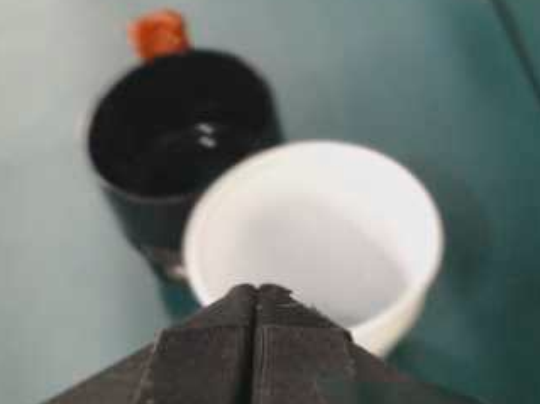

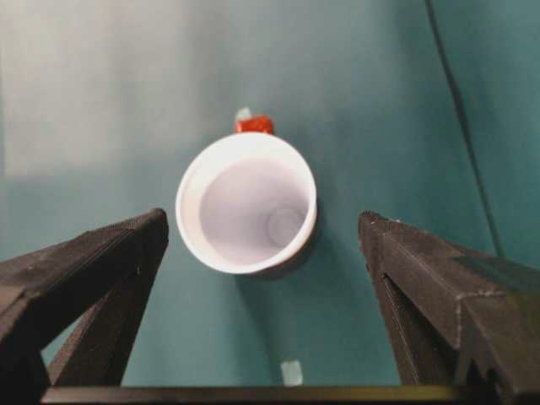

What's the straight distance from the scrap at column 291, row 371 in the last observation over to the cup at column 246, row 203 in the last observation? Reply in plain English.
Measured point to point, the scrap at column 291, row 371 in the last observation and the cup at column 246, row 203 in the last observation are 11.5 centimeters apart.

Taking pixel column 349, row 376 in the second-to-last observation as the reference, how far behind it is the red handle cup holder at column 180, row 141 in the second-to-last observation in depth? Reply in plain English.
The red handle cup holder at column 180, row 141 in the second-to-last observation is more remote from the camera than pixel column 349, row 376 in the second-to-last observation by 35.2 centimeters.

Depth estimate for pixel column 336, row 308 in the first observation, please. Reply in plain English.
The distance from the camera to pixel column 336, row 308 in the first observation is 38.8 centimeters.

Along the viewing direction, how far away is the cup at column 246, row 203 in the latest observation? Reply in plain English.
The camera depth at the cup at column 246, row 203 in the latest observation is 34.8 centimeters.

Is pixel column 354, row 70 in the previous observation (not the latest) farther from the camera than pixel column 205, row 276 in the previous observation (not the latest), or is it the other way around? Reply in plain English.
Of the pair pixel column 354, row 70 in the previous observation (not the latest) and pixel column 205, row 276 in the previous observation (not the latest), the one farther out is pixel column 354, row 70 in the previous observation (not the latest).

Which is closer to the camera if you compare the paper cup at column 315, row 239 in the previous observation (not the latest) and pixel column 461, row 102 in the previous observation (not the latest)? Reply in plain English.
Of the paper cup at column 315, row 239 in the previous observation (not the latest) and pixel column 461, row 102 in the previous observation (not the latest), the camera is closer to the paper cup at column 315, row 239 in the previous observation (not the latest).

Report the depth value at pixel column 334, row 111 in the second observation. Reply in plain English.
Pixel column 334, row 111 in the second observation has a depth from the camera of 38.9 centimeters.

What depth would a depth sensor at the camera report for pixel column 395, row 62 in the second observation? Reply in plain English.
The estimated depth of pixel column 395, row 62 in the second observation from the camera is 39.4 centimeters.

